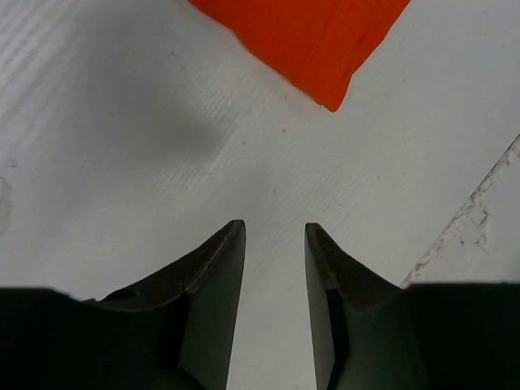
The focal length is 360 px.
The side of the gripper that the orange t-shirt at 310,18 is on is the right.
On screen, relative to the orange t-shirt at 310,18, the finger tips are lower.
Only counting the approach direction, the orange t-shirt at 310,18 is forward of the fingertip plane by 103mm.
